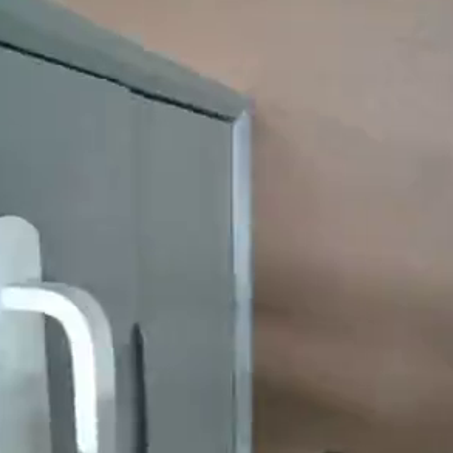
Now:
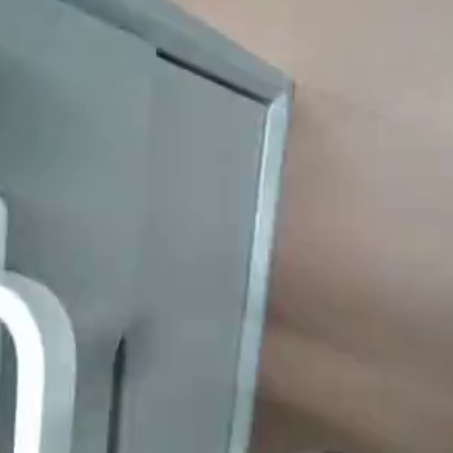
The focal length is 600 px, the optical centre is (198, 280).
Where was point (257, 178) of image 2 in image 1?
[229, 188]
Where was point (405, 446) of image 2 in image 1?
[388, 405]
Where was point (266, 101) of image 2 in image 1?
[231, 119]
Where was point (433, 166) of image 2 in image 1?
[379, 159]
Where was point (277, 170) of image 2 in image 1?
[246, 179]
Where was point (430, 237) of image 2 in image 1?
[385, 221]
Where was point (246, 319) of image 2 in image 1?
[235, 313]
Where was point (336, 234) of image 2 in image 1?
[304, 228]
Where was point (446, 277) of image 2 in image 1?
[403, 253]
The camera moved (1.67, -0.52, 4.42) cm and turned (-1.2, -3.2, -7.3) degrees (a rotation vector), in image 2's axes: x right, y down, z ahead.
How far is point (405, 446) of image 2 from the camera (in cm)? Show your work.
In image 1: (388, 405)
Lens distortion: small
Corrected for the turn = (388, 405) rotated by (1.2, 3.2, 7.3) degrees = (407, 420)
Parallax in y = 420 - 446 = -26 px
Pixels from centre = 420 - 280 = 140 px
Depth = (focal length × move down - pixels from centre × move ahead) / parallax = (600 × (-0.52) - 140 × 4.42) / (-26) = (-312 - 618.8) / (-26) = -930.8 / (-26) = 35.8 cm
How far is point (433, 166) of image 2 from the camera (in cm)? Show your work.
In image 1: (379, 159)
Lens distortion: small
Corrected for the turn = (379, 159) rotated by (1.2, 3.2, 7.3) degrees = (432, 170)
Parallax in y = 170 - 166 = 4 px, too small to triangulate
Depth by eye ≈ 33.1 cm
